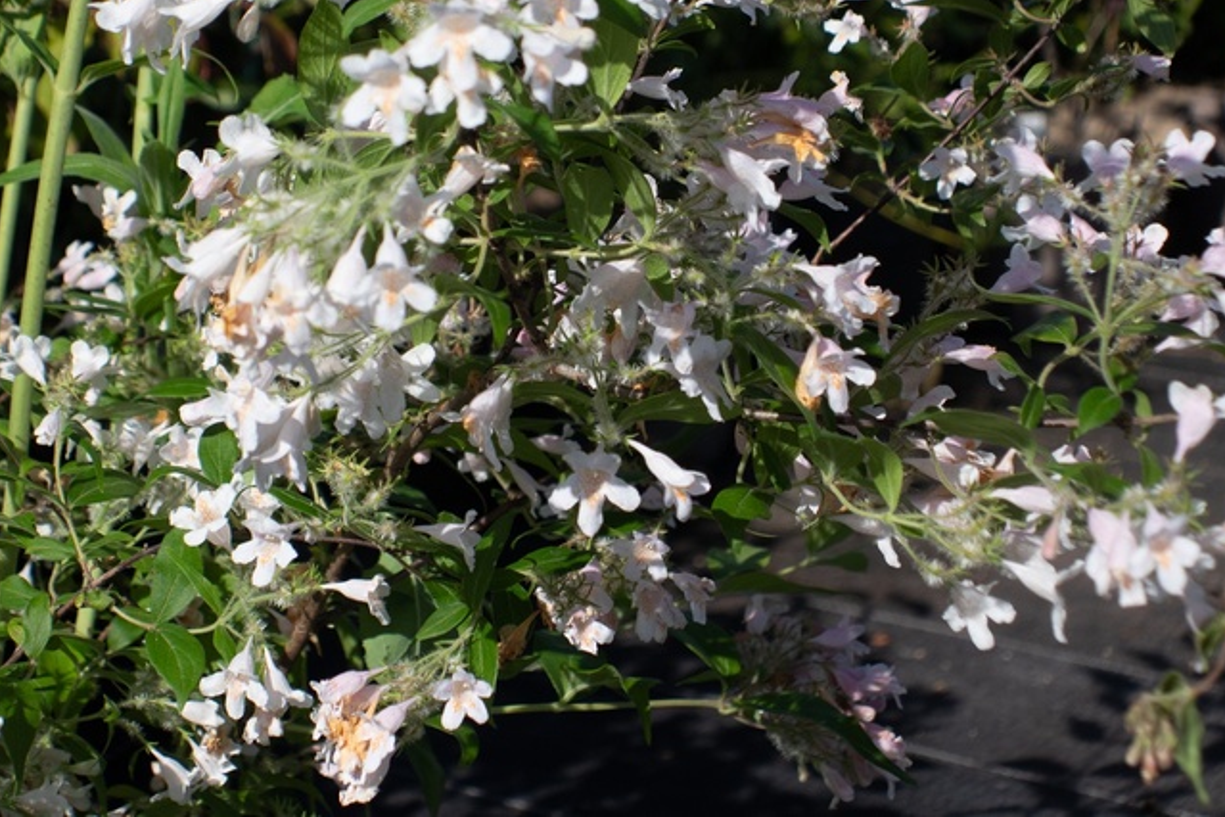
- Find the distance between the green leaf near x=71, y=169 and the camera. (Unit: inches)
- 19.7in.
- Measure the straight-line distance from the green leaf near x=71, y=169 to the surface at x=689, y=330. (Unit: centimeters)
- 15.8cm.
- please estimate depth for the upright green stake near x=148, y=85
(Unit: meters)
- 0.537m.
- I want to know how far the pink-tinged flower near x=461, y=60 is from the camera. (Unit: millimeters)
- 371mm.
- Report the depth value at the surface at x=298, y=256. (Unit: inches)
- 14.8in.
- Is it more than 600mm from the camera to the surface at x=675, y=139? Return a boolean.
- False
